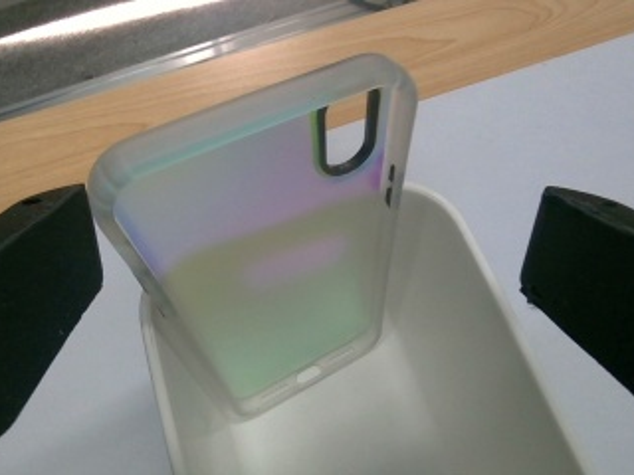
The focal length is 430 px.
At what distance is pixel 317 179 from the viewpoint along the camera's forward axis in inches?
4.51

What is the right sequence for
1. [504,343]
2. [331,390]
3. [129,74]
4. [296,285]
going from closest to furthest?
[504,343], [296,285], [331,390], [129,74]

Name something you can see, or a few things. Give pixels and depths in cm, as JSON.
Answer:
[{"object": "tabletop", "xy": [163, 109], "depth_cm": 28.5}, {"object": "white bin", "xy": [466, 396], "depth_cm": 15.7}]

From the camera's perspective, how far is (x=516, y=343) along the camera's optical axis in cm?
12.0

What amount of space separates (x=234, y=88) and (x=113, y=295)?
0.164 metres

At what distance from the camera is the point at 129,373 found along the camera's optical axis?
19.6cm

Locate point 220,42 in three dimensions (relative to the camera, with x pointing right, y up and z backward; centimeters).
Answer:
(-25.6, 51.7, -111.8)

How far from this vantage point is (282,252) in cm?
13.1

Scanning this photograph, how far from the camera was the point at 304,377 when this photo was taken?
199 millimetres

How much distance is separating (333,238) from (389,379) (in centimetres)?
9.4

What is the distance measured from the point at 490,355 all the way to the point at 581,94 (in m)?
0.222

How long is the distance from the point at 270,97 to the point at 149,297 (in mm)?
63

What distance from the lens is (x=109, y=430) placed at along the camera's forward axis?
18.6 cm

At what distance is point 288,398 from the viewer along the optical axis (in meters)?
0.195

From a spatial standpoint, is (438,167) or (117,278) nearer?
(117,278)

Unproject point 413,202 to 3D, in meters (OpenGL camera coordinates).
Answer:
(0.030, 0.011, -0.138)

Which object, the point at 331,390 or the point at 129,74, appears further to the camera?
the point at 129,74

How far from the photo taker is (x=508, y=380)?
129 millimetres
